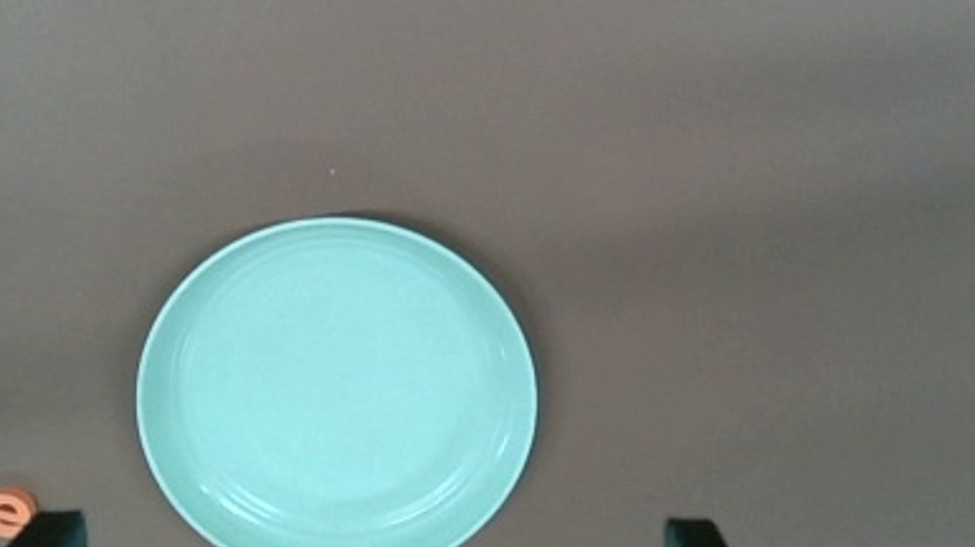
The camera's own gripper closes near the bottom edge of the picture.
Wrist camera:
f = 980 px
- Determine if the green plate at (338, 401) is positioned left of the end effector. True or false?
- true
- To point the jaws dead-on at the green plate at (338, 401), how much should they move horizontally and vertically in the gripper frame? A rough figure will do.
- left: 4 cm / down: 9 cm
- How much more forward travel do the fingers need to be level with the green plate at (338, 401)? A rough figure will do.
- 34 cm
